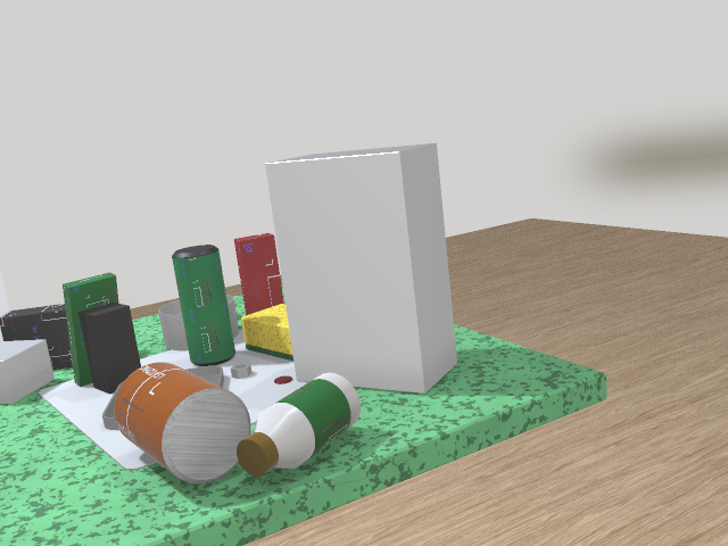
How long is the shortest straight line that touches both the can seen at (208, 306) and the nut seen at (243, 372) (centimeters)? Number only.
4.3
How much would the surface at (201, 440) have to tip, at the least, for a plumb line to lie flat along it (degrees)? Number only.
0
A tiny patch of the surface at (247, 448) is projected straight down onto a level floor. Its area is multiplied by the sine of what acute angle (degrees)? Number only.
0
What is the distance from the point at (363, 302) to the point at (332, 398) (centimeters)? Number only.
12.7
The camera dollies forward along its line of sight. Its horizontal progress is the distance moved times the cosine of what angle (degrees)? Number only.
12
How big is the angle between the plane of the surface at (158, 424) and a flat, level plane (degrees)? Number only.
61
